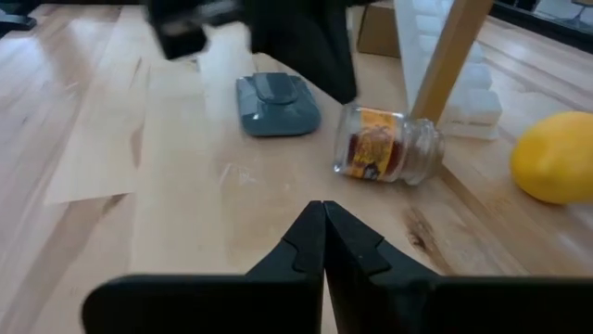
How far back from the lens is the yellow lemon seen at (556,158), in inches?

6.3 in

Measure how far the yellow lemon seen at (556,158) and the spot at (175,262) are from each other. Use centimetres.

20.2 cm

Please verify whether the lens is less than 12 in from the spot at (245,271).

yes

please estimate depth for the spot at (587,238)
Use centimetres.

16.5 cm

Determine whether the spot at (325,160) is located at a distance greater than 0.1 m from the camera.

yes

